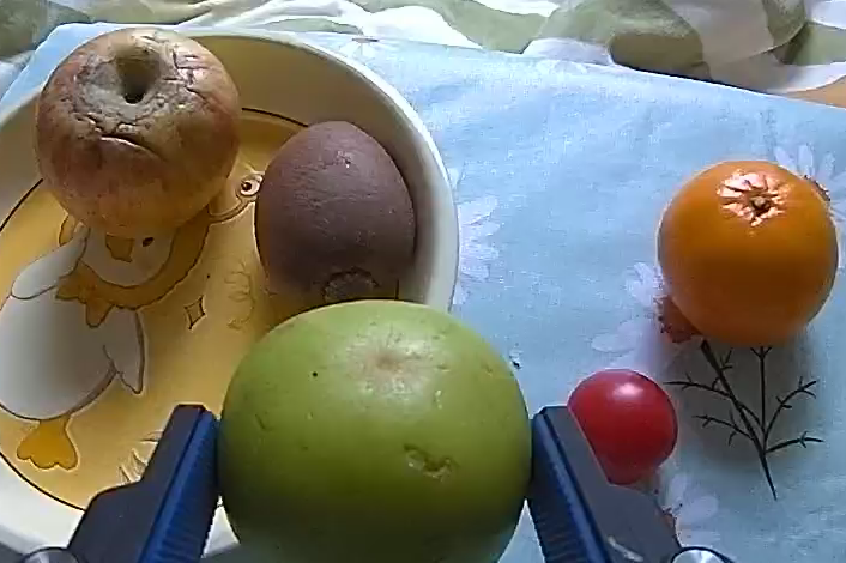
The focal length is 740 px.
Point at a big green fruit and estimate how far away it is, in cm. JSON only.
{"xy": [375, 436], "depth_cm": 9.8}
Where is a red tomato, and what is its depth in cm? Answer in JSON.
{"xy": [628, 419], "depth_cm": 18.8}
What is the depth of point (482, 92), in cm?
29.0
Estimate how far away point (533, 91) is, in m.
0.288
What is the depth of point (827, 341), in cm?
21.3
